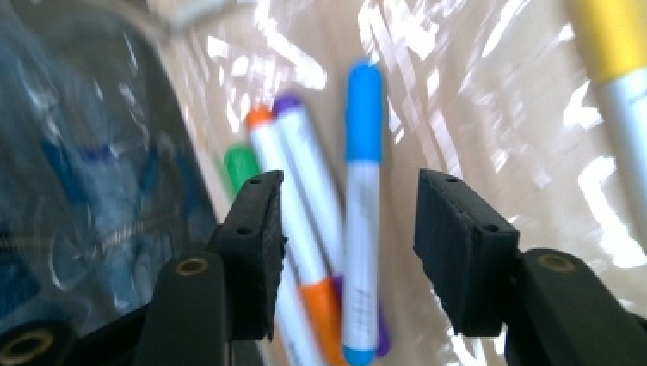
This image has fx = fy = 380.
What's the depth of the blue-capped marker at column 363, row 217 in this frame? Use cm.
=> 17.5 cm
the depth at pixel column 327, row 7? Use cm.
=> 17.7 cm
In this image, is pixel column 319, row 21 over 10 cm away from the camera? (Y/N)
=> Y
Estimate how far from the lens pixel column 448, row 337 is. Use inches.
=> 7.5 in
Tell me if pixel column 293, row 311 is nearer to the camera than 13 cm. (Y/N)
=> N
